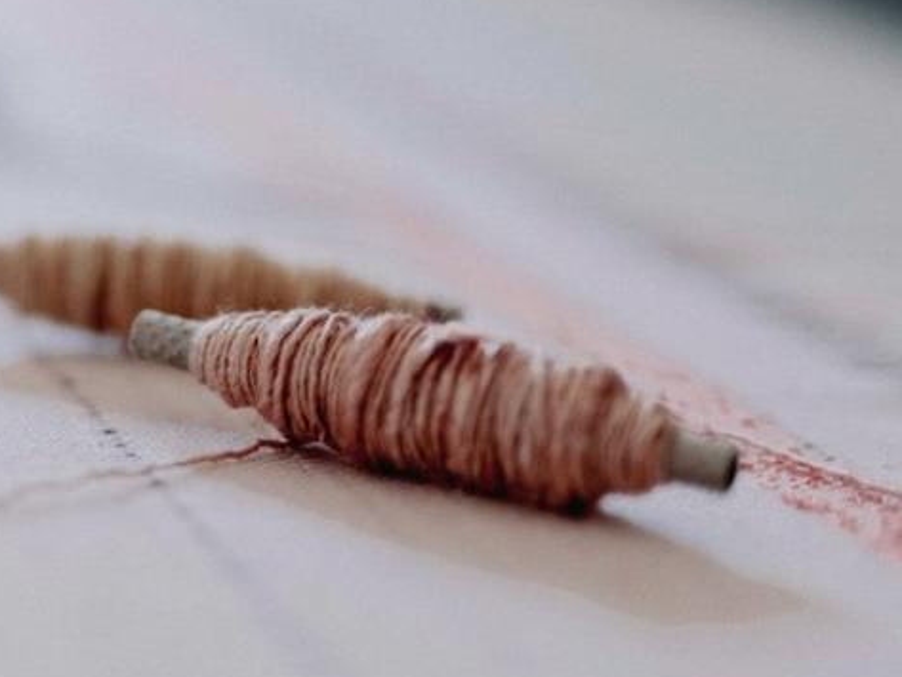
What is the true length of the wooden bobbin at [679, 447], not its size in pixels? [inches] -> 2.9 in
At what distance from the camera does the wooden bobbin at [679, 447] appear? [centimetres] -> 31.6 cm
